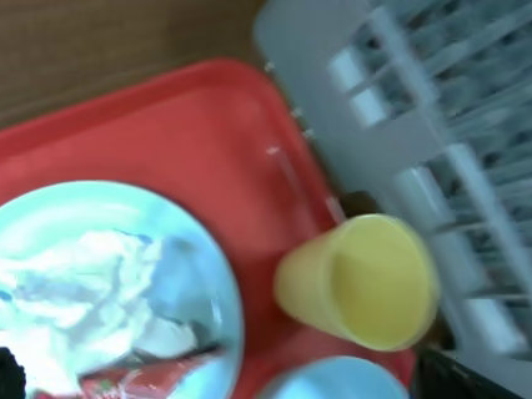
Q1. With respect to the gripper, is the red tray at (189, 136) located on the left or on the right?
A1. Left.

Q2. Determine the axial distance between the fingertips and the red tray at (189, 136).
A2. Roughly 22.1 centimeters.

